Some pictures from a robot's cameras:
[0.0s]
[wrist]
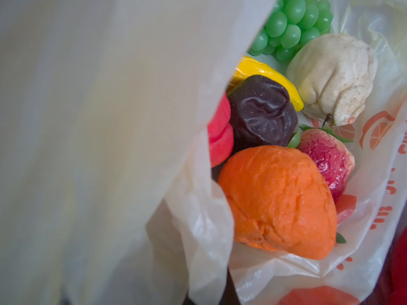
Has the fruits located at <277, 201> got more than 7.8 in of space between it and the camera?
No
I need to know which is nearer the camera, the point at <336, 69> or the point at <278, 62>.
The point at <336, 69>
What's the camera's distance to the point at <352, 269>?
4.1 in
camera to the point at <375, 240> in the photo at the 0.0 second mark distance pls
4.2 in
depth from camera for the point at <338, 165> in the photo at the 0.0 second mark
4.6 in
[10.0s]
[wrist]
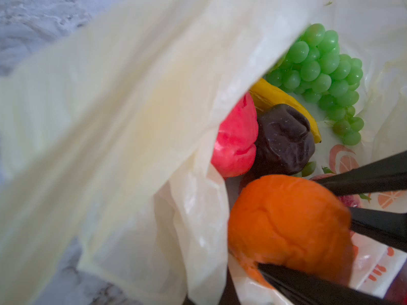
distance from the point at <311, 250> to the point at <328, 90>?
7.1 in
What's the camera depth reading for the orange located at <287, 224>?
3.0 in
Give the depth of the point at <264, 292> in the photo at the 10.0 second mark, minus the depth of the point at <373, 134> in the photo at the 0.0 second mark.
-1.9 in
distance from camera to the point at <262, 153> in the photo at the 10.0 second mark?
4.5 in
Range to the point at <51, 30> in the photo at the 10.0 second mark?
5.6 in
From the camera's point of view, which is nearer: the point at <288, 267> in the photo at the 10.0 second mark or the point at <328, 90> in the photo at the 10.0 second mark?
The point at <288, 267> in the photo at the 10.0 second mark
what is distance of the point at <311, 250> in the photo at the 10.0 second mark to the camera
2.8 in
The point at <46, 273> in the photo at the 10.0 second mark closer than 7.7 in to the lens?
Yes
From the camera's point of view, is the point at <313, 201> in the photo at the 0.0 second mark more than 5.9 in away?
No
